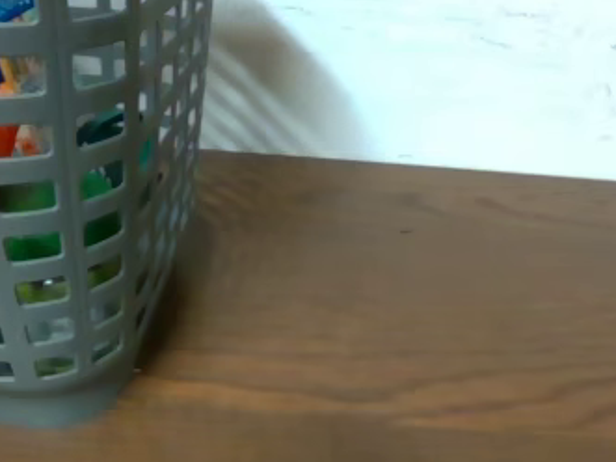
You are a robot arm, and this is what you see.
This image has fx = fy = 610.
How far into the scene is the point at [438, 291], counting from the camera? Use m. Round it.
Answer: 0.44 meters
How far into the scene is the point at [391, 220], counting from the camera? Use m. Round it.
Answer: 0.53 meters
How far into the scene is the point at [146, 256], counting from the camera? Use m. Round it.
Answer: 0.31 meters
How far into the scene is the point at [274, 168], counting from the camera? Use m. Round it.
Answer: 0.60 meters
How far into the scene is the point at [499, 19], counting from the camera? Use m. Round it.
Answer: 0.56 meters
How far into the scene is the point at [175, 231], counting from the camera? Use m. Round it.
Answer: 0.40 meters
